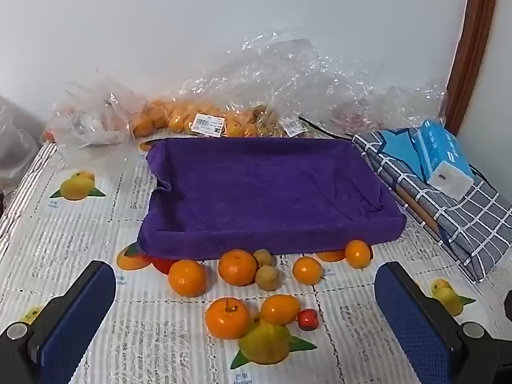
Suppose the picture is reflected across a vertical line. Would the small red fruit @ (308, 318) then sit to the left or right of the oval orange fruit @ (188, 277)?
Left
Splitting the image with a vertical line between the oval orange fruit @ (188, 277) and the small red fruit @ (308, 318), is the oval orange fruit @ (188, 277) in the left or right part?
Left
